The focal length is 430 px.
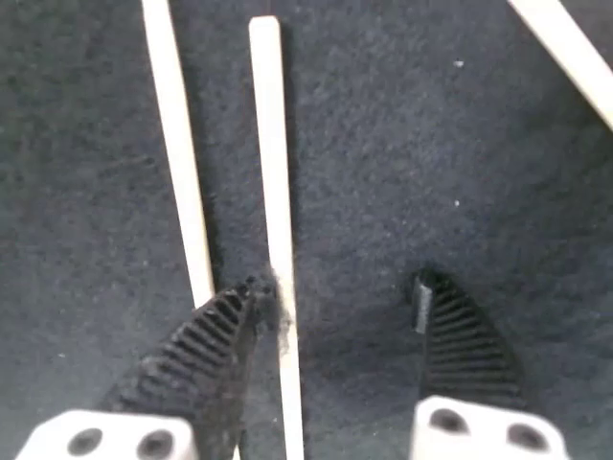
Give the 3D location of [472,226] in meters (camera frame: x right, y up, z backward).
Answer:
(0.043, -0.001, -0.109)

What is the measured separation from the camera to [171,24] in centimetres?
9.1

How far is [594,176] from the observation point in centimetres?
10.1

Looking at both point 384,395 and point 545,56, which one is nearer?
point 545,56

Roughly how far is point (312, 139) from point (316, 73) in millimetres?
15

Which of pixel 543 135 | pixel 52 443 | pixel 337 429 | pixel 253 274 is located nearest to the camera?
pixel 52 443

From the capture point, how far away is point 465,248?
0.11m

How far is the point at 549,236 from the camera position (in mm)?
109

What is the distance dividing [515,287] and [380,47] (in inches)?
2.85

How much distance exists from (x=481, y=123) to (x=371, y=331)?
0.07m

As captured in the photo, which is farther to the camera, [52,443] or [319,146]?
[319,146]

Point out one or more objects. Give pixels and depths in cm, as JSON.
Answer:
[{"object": "chopstick", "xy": [271, 163], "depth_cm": 10.4}]

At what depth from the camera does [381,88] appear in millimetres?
94

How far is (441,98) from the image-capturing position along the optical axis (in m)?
0.10

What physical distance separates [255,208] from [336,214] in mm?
21

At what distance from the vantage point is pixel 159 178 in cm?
10.8

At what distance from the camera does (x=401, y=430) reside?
147mm

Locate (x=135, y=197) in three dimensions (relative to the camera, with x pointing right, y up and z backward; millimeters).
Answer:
(-42, 7, -111)
